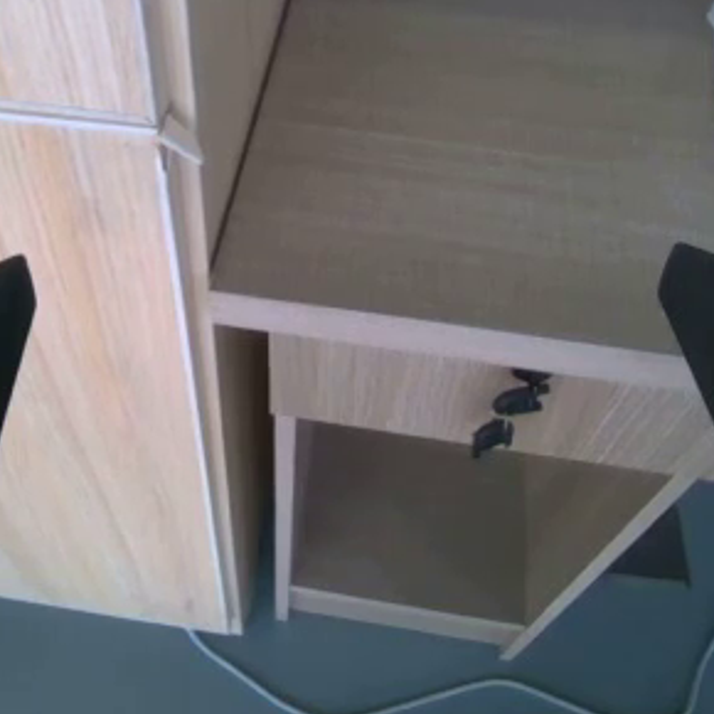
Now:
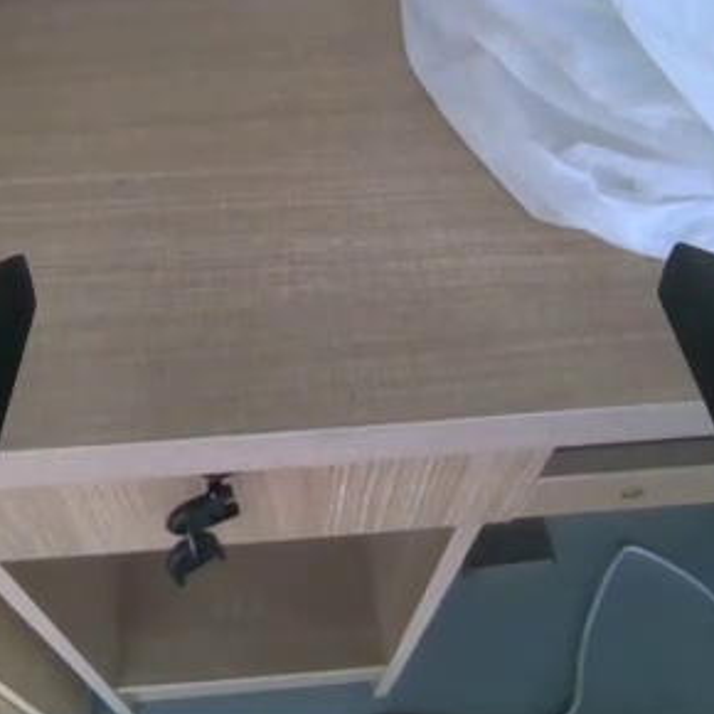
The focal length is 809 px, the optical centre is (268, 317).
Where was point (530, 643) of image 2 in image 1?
[652, 651]
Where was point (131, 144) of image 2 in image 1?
[499, 128]
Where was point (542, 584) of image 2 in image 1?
[672, 602]
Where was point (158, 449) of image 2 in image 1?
[518, 341]
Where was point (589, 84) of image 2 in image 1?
out of view
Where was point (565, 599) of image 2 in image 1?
[692, 620]
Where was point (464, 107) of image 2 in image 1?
out of view
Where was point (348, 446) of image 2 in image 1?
[652, 371]
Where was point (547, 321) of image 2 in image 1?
out of view
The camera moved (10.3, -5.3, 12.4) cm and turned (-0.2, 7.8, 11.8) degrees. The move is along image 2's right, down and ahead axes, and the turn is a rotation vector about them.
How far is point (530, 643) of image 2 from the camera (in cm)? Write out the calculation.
Match in image 1: (652, 651)
Lens distortion: small
Without the rotation = (652, 651) rotated by (0.2, -7.8, -11.8) degrees = (580, 559)
Parallax in y = 559 - 643 = -84 px
Pixels from centre = 559 - 317 = 242 px
Depth = (focal length × move down - pixels from centre × move ahead) / parallax = (809 × (-5.3) - 242 × 12.4) / (-84) = (-4287.7 - 3000.8) / (-84) = -7288.5 / (-84) = 86.8 cm
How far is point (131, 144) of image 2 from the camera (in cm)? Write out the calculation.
Match in image 1: (499, 128)
Lens distortion: small
Without the rotation = (499, 128) rotated by (0.2, -7.8, -11.8) degrees = (342, 99)
Parallax in x = 342 - 131 = 211 px
Pixels from centre = 342 - 268 = 74 px
Depth = (focal length × move right - pixels from centre × move ahead) / parallax = (809 × 10.3 - 74 × 12.4) / 211 = (8332.7 - 917.6) / 211 = 7415.1 / 211 = 35.1 cm
